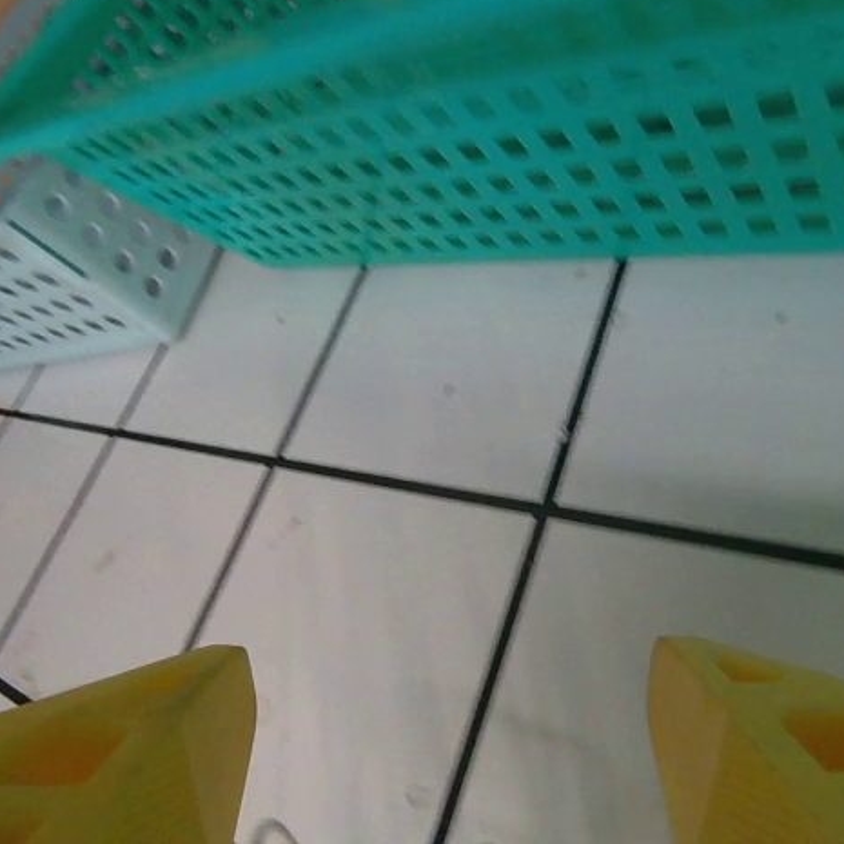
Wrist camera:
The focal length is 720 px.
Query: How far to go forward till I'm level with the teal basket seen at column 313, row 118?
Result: About 11 centimeters.
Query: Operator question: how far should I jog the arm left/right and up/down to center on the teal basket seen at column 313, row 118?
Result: Left by 3 centimeters, up by 6 centimeters.
